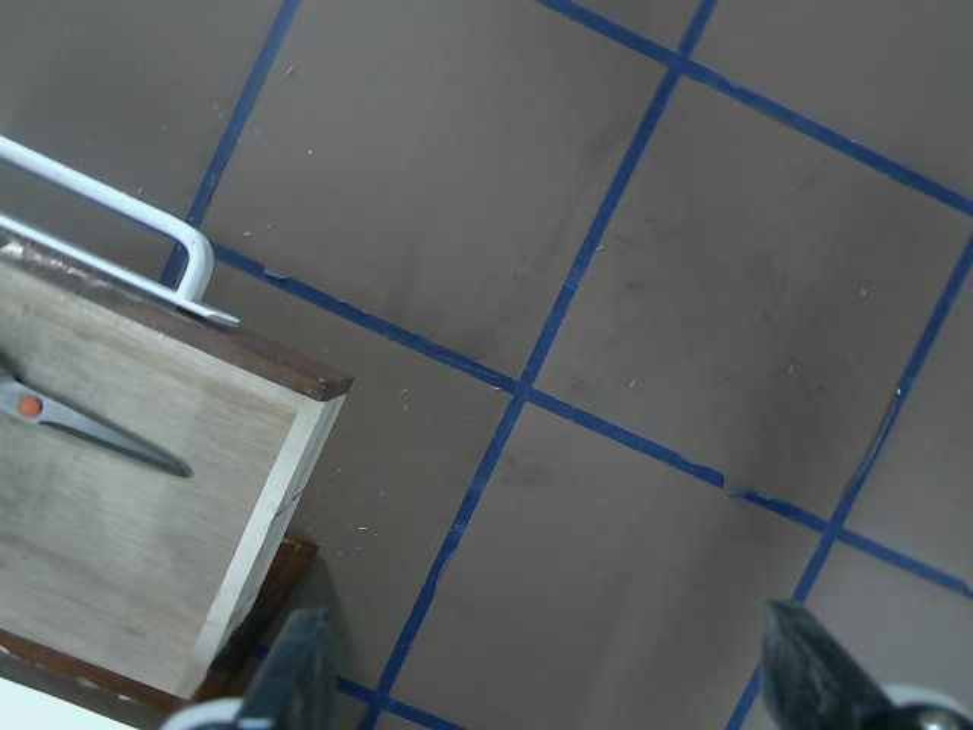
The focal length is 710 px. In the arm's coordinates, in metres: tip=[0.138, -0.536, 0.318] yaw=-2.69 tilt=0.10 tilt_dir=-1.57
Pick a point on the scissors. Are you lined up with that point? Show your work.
Scissors: at (25, 403)
Spot straight below the gripper: (492, 444)
Offset right in the image ≈ -0.229 m
Offset up in the image ≈ 0.042 m
Image right, in the arm's axes = (cos(yaw), sin(yaw)) = (cos(-2.69), sin(-2.69)) = (-0.900, -0.436)
Image up, in the arm's axes = (-sin(yaw), cos(yaw)) = (0.436, -0.900)
Move = offset right * image right + offset up * image up = -0.229 * (-0.900, -0.436) + 0.042 * (0.436, -0.900) = (0.224, 0.062) m
Target = tip + move = (0.138, -0.536) + (0.224, 0.062) = (0.362, -0.474) m
Distance to move = sqrt(0.224^2 + 0.062^2) = 0.232 m
Lined up (within 0.02 m)? 0.232 >= 0.02, so no
